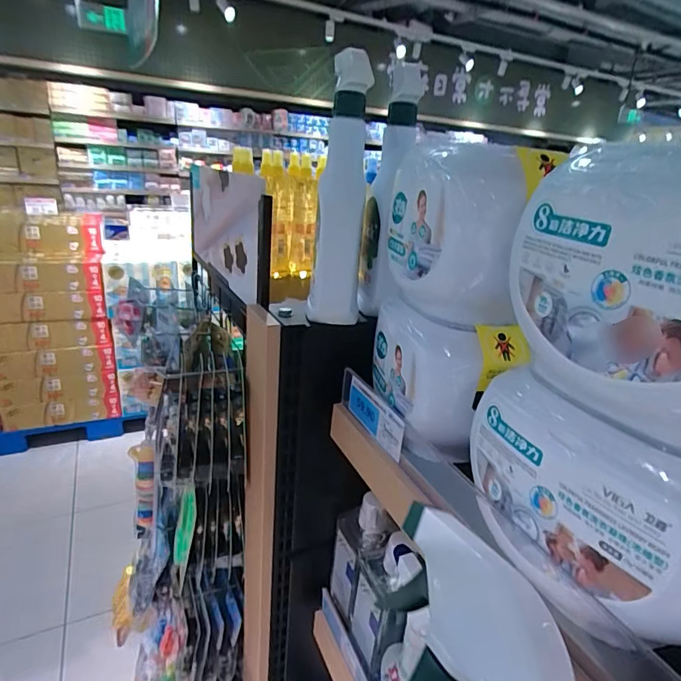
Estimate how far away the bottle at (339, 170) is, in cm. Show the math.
Edges: (350, 47), (330, 324)
Actual size ~ 27.1 cm
Size in pixels = sqrt((350 - 330)**2 + (324 - 47)**2) = 278 px
Focal length ~ 460 px
Distance = focal length * actual size / size in pixels = 460 * 27.1 / 278 = 44.8 cm
